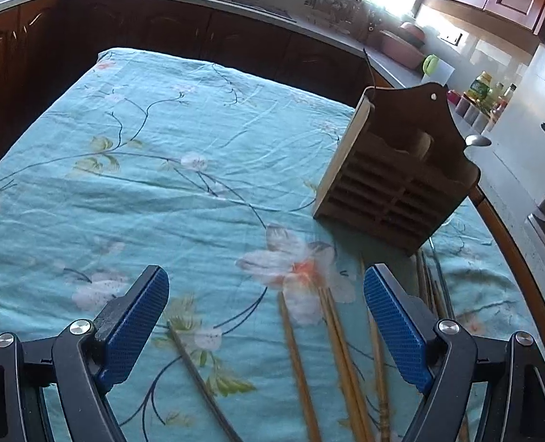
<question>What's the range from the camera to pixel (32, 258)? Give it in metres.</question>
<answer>0.176 m.</answer>
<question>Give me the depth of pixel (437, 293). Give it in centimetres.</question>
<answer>31.3 cm.</answer>
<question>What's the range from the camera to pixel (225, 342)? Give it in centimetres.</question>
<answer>20.3 cm.</answer>
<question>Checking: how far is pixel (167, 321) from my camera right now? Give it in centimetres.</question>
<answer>19.7 cm.</answer>
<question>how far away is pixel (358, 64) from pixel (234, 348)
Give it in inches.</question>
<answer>52.6 in.</answer>
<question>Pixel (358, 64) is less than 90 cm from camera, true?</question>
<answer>No.</answer>
